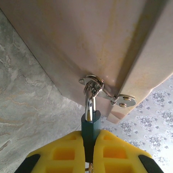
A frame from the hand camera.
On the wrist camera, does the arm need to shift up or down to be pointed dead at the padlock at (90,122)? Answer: up
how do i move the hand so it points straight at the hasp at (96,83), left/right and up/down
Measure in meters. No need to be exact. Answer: right: 0.00, then up: 0.04
